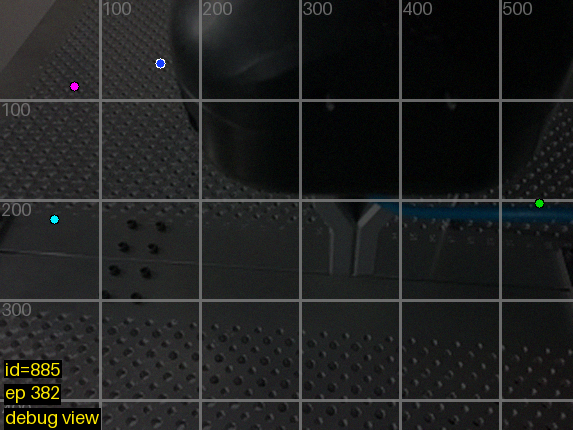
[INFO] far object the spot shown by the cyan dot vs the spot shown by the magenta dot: the spot shown by the magenta dot
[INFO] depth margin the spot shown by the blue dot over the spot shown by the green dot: 19 cm
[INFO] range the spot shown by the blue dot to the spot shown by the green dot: 54 cm
